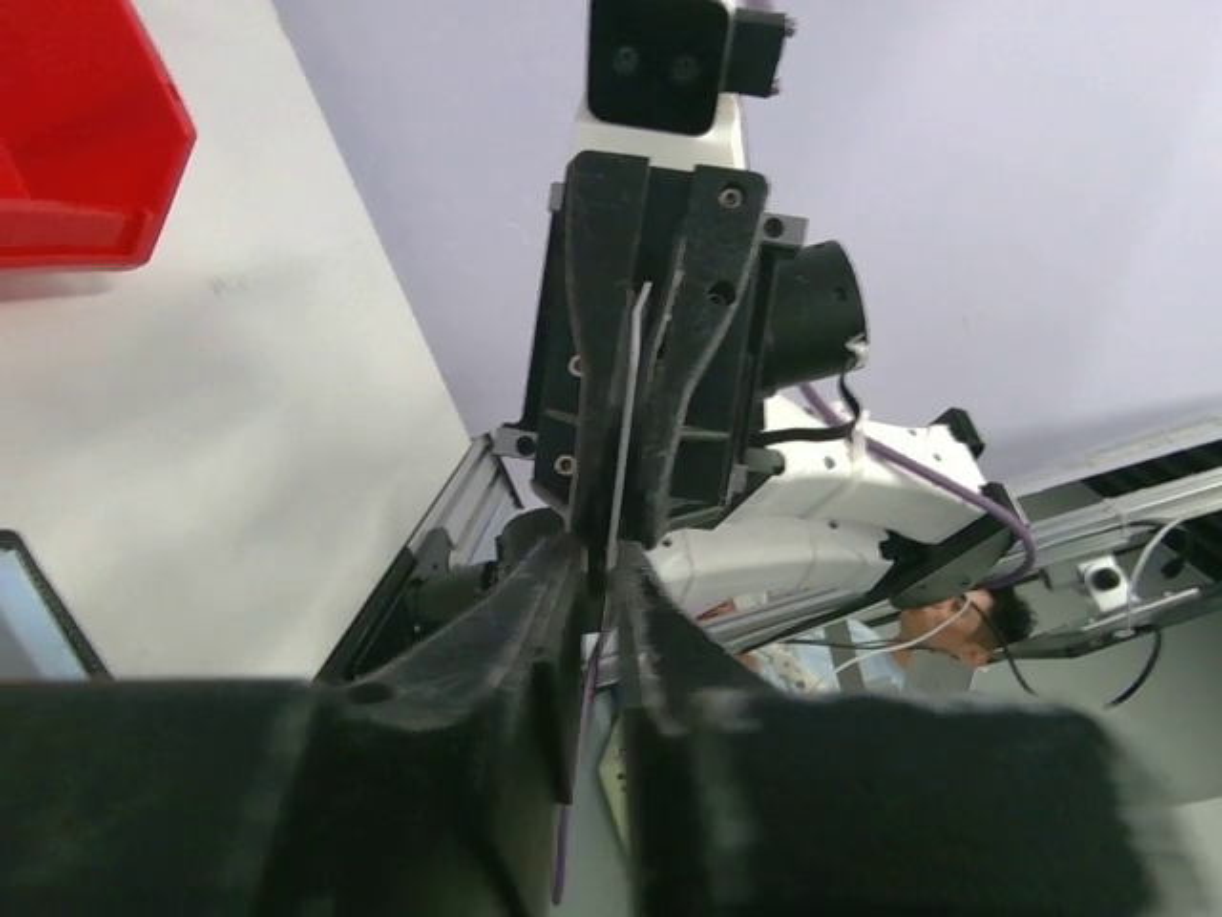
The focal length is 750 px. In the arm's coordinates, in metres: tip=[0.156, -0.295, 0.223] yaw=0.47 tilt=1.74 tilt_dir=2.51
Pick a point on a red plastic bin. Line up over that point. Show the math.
Red plastic bin: pixel (96, 123)
Going straight down, the gripper lands: left of the picture
Gap right in the picture ~ -0.157 m (measured parallel to the ground, though from here the point appears right of the landing spot)
Gap up in the picture ~ 0.202 m
Picture right, in the arm's axes = (cos(yaw), sin(yaw)) = (cos(0.47), sin(0.47)) = (0.892, 0.453)
Picture up, in the arm's axes = (-sin(yaw), cos(yaw)) = (-0.453, 0.892)
Move = gap right * picture right + gap up * picture up = -0.157 * (0.892, 0.453) + 0.202 * (-0.453, 0.892) = (-0.232, 0.109) m
Goal = tip + move = (0.156, -0.295) + (-0.232, 0.109) = (-0.076, -0.186) m
Distance to move = sqrt((-0.232)**2 + 0.109**2) = 0.256 m
Lined up before moving (within 0.02 m)? 0.256 >= 0.02, so no
